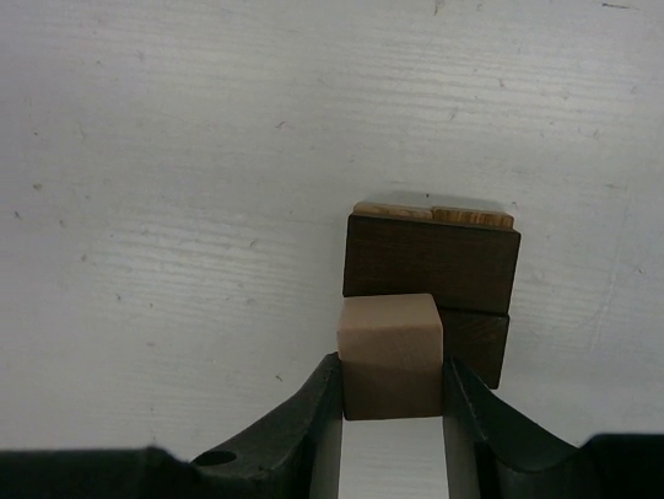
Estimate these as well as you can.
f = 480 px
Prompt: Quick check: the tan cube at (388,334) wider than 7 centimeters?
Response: No

